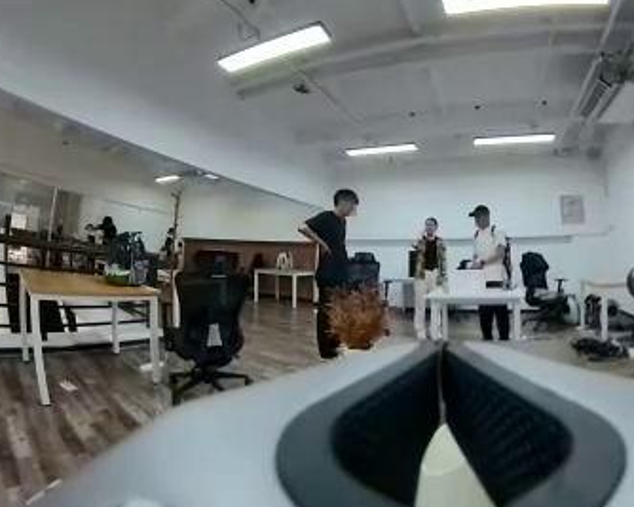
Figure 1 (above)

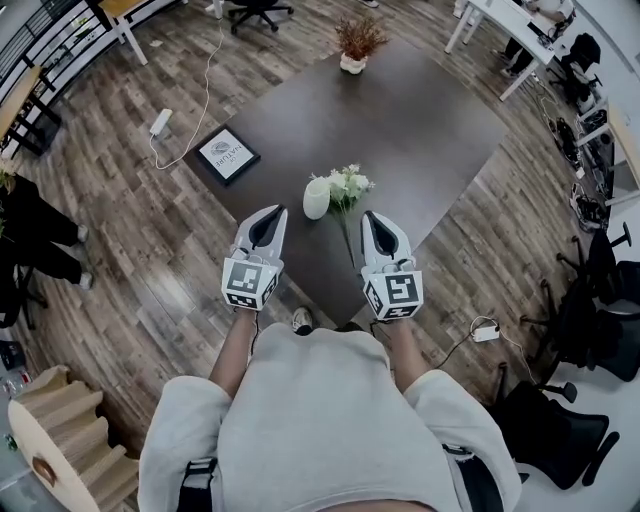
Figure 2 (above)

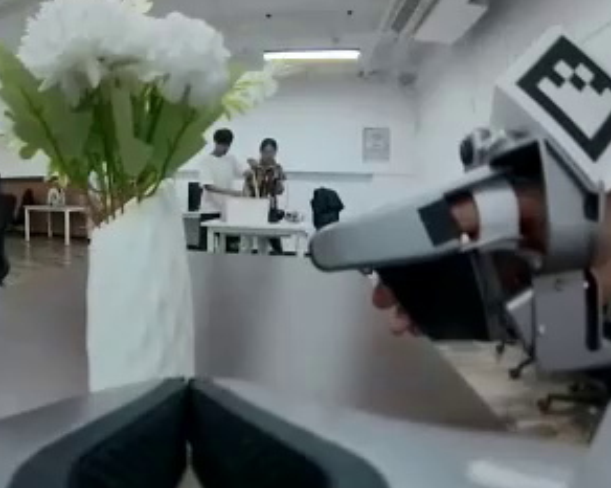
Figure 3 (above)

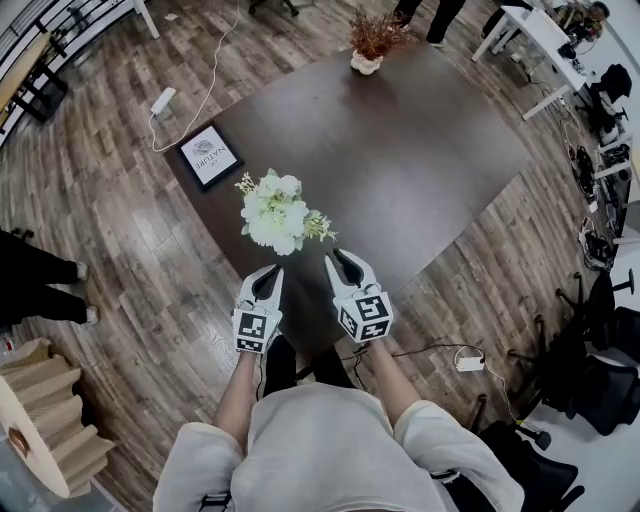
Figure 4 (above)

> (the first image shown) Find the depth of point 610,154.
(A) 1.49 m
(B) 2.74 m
B
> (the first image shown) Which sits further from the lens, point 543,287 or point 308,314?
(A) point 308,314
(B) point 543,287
A
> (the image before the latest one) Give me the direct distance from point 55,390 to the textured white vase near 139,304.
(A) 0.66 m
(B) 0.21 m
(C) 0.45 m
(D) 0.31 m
B
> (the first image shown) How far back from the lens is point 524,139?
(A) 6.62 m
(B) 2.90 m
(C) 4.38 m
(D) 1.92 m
B
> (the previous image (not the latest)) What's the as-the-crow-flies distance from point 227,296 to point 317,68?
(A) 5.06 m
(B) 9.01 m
A
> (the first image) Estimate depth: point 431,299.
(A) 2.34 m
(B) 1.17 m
A
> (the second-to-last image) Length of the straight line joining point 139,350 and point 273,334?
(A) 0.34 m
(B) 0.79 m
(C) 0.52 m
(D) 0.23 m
A
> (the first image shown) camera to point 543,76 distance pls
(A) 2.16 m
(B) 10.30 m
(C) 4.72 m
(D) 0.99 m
A
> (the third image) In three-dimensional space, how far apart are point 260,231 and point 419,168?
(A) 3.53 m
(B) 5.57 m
A
